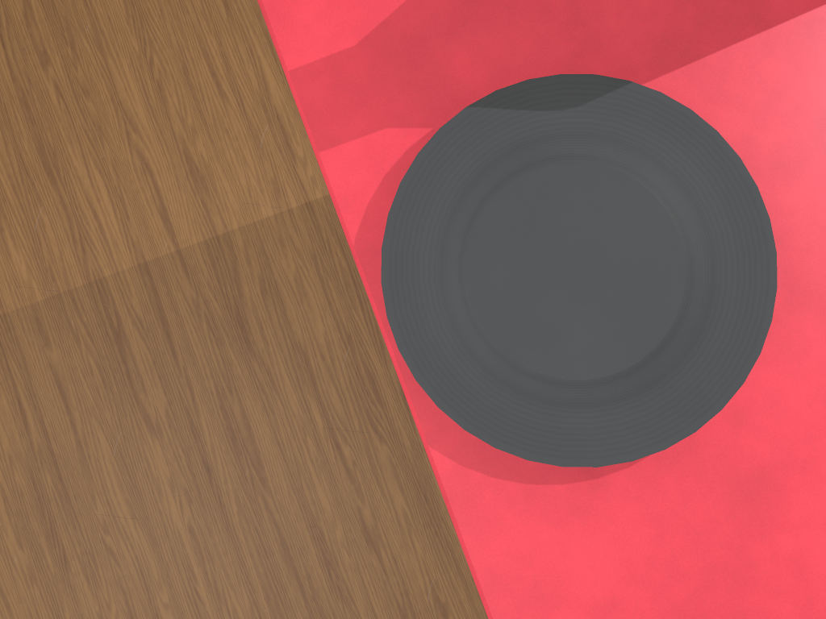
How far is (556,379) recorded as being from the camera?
0.491 m

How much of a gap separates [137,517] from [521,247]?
3.076ft

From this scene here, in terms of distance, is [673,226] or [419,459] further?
[419,459]

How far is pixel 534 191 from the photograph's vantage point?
499mm

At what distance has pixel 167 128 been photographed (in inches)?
52.89

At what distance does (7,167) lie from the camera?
1.338 meters

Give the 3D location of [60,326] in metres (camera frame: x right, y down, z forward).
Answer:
(-0.439, 0.021, 1.321)

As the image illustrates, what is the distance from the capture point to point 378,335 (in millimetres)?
1322

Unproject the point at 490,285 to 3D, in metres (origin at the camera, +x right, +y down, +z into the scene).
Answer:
(0.036, -0.011, 0.495)

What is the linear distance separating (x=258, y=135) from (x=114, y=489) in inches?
18.76

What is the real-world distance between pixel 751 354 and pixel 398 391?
33.67 inches

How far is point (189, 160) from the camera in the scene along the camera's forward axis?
1.340m

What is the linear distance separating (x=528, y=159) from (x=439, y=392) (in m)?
0.117

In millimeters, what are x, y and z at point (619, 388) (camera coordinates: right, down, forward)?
(95, 36, 488)

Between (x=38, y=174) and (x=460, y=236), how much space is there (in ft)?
3.236

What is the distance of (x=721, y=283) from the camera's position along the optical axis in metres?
0.490

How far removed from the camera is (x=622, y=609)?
0.487m

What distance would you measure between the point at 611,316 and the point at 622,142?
0.082 meters

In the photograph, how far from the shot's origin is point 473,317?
49.3 cm
